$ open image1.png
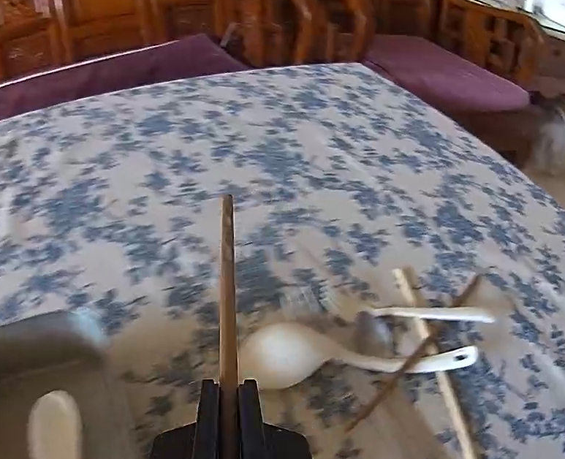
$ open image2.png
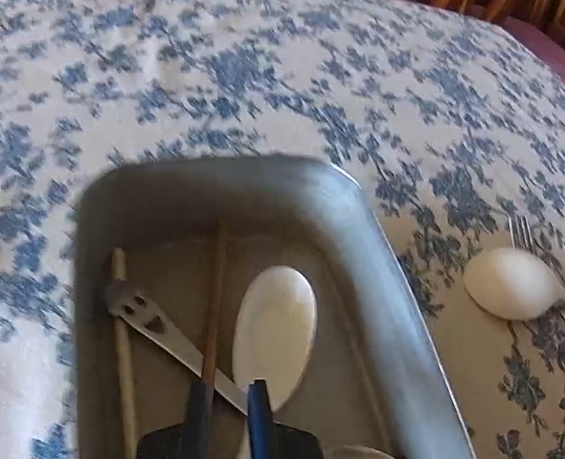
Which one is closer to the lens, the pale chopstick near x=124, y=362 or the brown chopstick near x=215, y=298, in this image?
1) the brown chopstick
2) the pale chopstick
2) the pale chopstick
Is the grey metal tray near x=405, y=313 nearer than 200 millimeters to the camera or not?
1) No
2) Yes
2) Yes
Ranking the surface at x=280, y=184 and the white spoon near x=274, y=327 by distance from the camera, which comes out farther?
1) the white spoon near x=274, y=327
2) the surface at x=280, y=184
2) the surface at x=280, y=184
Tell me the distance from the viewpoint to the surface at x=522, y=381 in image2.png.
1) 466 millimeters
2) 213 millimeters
2) 213 millimeters
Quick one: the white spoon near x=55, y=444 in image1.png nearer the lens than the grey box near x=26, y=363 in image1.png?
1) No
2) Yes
2) Yes
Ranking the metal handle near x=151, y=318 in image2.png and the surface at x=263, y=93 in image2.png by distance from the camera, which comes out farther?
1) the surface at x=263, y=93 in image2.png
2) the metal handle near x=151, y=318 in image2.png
1) the surface at x=263, y=93 in image2.png
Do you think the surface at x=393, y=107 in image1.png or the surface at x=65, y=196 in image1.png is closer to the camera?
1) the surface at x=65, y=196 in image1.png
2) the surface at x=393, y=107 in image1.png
1) the surface at x=65, y=196 in image1.png
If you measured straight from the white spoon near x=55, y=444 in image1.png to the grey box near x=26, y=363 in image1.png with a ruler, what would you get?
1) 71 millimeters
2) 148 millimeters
1) 71 millimeters
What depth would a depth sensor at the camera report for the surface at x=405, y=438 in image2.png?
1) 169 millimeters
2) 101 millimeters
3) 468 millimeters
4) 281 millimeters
1) 169 millimeters
